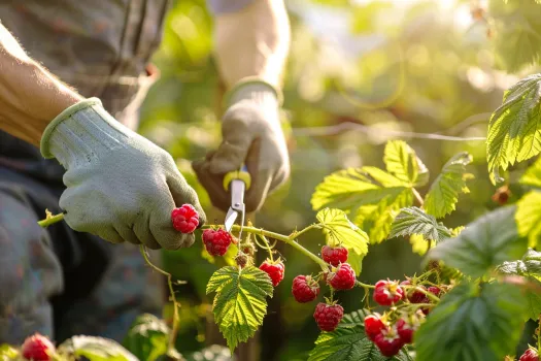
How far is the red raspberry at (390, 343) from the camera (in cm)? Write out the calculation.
Opposite edges: (381, 330), (396, 354)
Real size ≈ 2.0 cm
Size in pixels = √((396 - 381)² + (354 - 330)²) = 28 px
Focal length ≈ 1520 px
Distance from the camera = focal length · real size / size in pixels = 1520 · 2.0 / 28 = 108.6 cm
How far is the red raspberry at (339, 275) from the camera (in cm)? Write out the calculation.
Opposite edges: (326, 277), (356, 277)
Real size ≈ 2.2 cm
Size in pixels = 356 - 326 = 30 px
Distance from the camera = focal length · real size / size in pixels = 1520 · 2.2 / 30 = 111.5 cm
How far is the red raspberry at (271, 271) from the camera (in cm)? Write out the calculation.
Opposite edges: (263, 261), (280, 282)
Real size ≈ 2.2 cm
Size in pixels = √((280 - 263)² + (282 - 261)²) = 27 px
Distance from the camera = focal length · real size / size in pixels = 1520 · 2.2 / 27 = 123.9 cm
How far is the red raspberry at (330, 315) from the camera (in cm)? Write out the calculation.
Opposite edges: (313, 315), (343, 315)
Real size ≈ 2.3 cm
Size in pixels = 343 - 313 = 30 px
Distance from the camera = focal length · real size / size in pixels = 1520 · 2.3 / 30 = 116.5 cm
